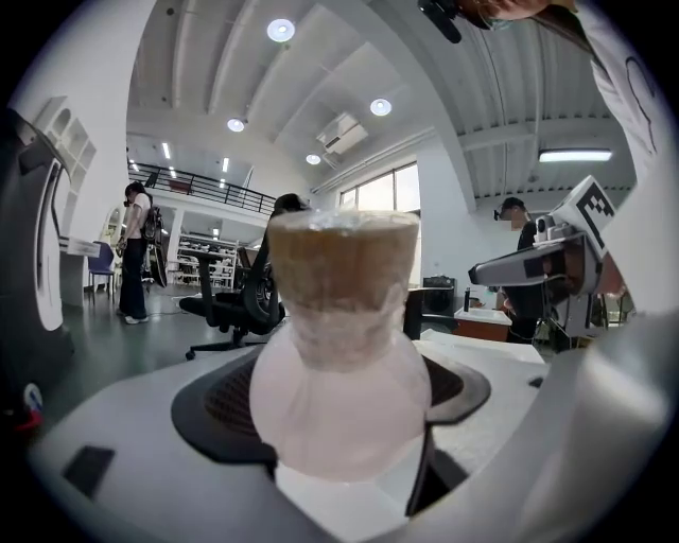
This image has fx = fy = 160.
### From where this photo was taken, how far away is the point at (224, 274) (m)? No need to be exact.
Around 4.9 m.

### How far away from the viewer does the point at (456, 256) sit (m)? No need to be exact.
The camera is 3.2 m from the point at (456, 256).

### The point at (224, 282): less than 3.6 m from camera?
no

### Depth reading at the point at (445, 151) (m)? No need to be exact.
Approximately 3.3 m.

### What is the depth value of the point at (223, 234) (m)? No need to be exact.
Maybe 5.3 m.

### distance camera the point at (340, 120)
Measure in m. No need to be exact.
About 3.6 m.

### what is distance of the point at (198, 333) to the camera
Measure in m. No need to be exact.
Close to 1.2 m.

